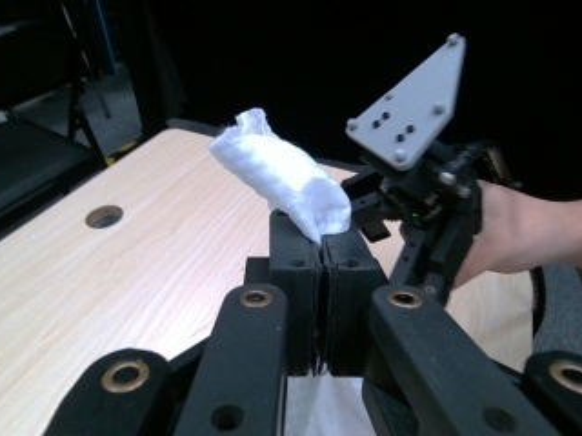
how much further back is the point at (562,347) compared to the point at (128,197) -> 0.559 metres
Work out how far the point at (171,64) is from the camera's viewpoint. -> 0.933 metres
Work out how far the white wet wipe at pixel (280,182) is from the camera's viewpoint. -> 0.103 metres
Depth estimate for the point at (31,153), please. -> 1.047 metres
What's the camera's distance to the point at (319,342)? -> 0.086 metres
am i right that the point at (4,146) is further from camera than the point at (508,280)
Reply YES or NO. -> YES
